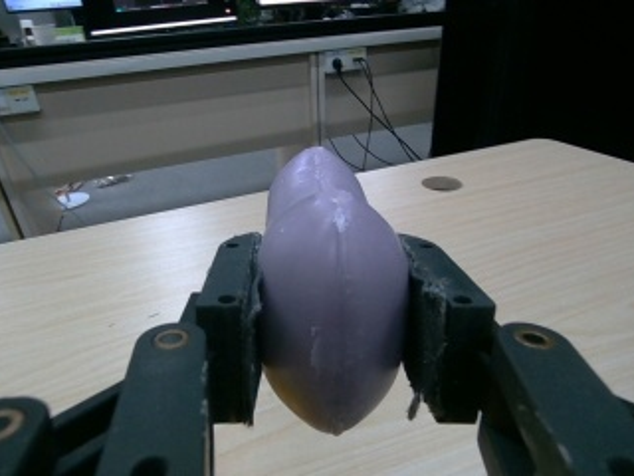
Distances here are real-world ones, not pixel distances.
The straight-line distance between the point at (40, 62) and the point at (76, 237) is 32 inches.
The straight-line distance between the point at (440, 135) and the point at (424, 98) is 16 inches.
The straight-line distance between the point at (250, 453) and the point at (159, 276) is 8 inches.
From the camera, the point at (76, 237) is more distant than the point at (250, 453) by 9 inches.
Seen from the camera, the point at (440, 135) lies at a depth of 55 inches.
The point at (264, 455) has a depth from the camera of 9 inches.
